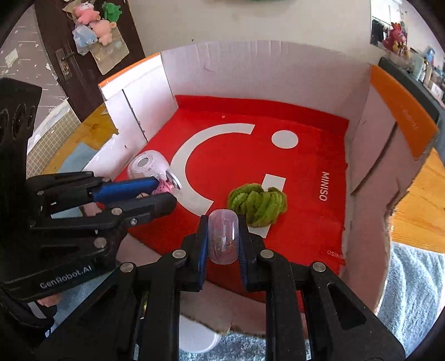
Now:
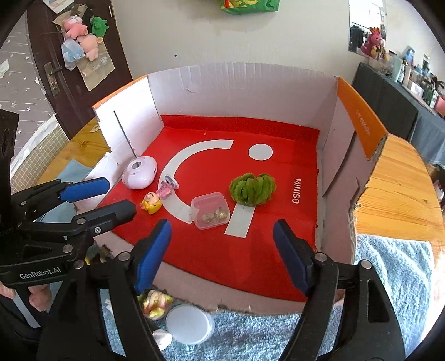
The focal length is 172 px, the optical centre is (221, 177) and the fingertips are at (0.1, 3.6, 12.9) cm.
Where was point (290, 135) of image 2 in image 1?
[317, 123]
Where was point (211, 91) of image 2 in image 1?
[231, 71]
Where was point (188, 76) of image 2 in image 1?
[206, 53]
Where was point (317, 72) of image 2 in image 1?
[349, 56]
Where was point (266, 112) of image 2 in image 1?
[291, 96]
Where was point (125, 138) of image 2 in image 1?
[135, 119]
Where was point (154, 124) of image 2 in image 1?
[168, 105]
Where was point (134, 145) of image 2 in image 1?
[144, 127]
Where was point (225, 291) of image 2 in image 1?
[239, 303]
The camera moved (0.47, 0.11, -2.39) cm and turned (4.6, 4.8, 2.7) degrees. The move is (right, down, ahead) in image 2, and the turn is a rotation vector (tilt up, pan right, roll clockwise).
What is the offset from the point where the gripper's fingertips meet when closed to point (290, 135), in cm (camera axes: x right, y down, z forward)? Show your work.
Same point in image 1: (317, 123)
Lens distortion: too large to triangulate
Depth by eye: about 22.1 cm
Right of the camera: about 9.7 cm
Down from the camera: about -5.9 cm
From the fingertips = (right, down, depth) - fingertips = (9.7, -5.9, 22.1) - (0.1, 3.6, 12.9) = (9.6, -9.5, 9.2) cm
Would closing now pinch that exact spot? no
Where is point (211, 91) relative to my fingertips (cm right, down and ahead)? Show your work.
Same point in image 1: (231, 71)
Lens distortion: too large to triangulate
Depth by eye: about 22.0 cm
Right of the camera: about -1.4 cm
Down from the camera: about -12.0 cm
From the fingertips = (right, down, depth) - fingertips = (-1.4, -12.0, 22.0) - (0.1, 3.6, 12.9) = (-1.5, -15.6, 9.1) cm
Would closing now pinch that exact spot? no
